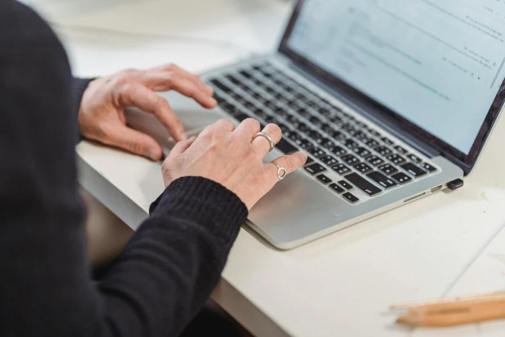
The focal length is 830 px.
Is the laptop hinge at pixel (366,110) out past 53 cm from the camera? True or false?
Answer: true
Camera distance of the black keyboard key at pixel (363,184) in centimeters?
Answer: about 80.7 cm
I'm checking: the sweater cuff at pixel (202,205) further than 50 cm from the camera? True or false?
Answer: true
